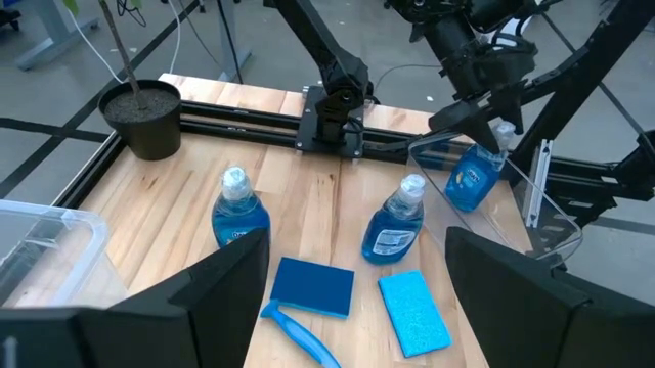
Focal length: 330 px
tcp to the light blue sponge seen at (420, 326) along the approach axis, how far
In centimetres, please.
23.9 centimetres
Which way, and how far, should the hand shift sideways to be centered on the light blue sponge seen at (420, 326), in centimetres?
10.4 centimetres to the right
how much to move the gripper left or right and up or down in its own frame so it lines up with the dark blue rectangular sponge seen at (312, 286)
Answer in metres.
0.035 metres to the left and 0.222 metres down
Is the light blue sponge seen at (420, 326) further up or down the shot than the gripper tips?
down
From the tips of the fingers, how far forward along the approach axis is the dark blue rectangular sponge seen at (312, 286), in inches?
10.8 inches
